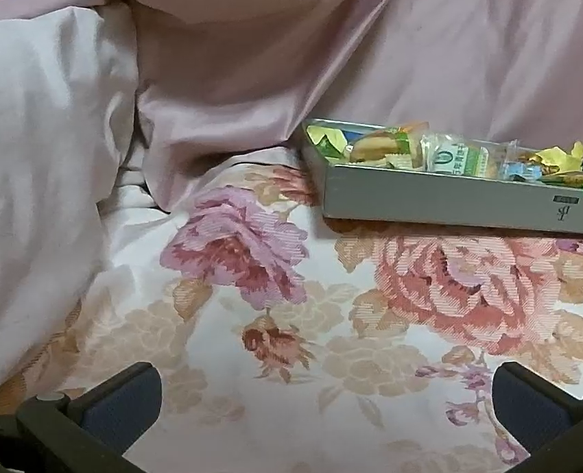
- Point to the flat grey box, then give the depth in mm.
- (500,203), 333 mm
